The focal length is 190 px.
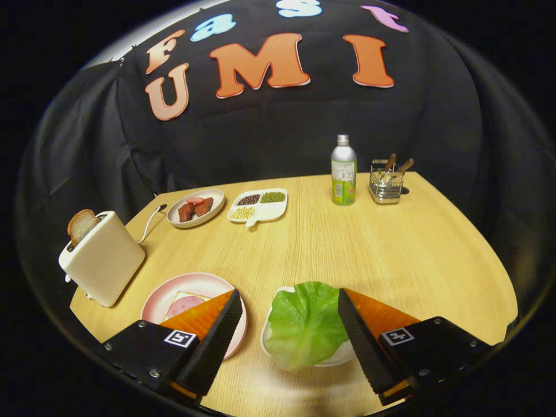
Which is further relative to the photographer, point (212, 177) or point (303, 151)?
point (212, 177)

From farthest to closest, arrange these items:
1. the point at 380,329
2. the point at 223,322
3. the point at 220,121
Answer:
the point at 220,121 > the point at 223,322 > the point at 380,329

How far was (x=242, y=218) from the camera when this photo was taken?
0.47 meters

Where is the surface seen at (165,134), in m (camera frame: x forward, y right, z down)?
(0.784, -0.581, -0.438)

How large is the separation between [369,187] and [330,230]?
22.5cm

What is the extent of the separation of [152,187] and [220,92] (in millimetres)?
756

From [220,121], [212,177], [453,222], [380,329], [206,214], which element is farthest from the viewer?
[212,177]

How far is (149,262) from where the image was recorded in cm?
38.7

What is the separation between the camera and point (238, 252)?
38.4cm

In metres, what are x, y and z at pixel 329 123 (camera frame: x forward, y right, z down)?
(0.621, 0.183, -0.363)

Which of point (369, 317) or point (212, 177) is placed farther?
point (212, 177)

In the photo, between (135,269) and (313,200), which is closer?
(135,269)

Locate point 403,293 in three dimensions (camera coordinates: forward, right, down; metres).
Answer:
(0.215, 0.190, 0.149)

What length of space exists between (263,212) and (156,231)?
356 millimetres

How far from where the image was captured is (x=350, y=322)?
98 millimetres

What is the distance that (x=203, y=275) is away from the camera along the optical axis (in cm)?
30.3

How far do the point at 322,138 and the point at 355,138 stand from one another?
128 millimetres

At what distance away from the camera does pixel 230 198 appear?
622 mm

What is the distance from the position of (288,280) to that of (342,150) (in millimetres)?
328

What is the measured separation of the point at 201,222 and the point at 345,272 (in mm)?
396

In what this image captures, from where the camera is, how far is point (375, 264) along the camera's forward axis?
0.28 meters

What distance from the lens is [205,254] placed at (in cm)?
39.1

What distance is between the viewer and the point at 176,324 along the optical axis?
8.0cm
